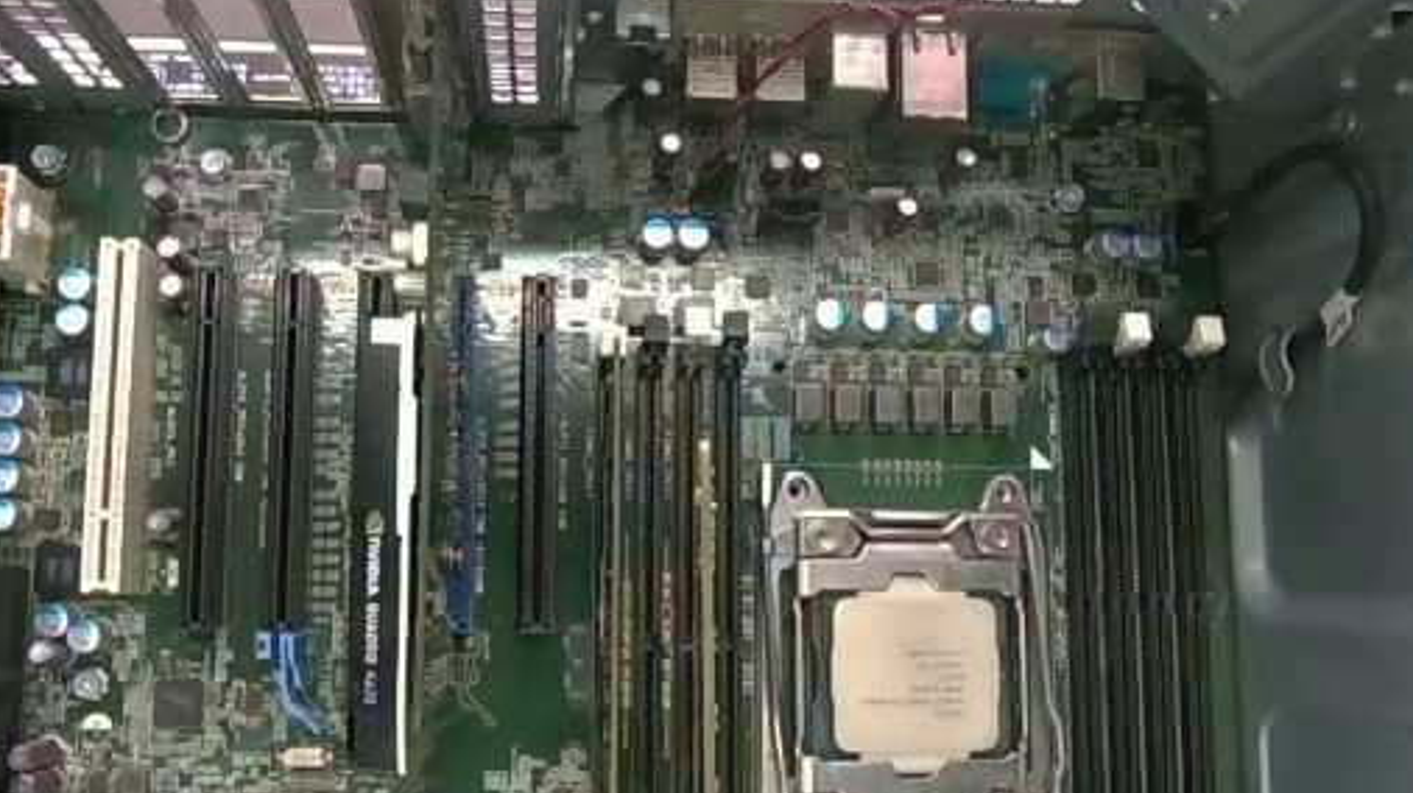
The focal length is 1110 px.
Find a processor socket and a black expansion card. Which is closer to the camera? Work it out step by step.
Processor socket: at (914, 677), depth ≈ 27.9 cm
Black expansion card: at (383, 545), depth ≈ 21.0 cm
Comparison: 21.0 < 27.9
Closer to the camera: black expansion card
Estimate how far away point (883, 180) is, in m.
0.300
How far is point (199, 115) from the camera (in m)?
0.285
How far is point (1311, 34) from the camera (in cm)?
23.2
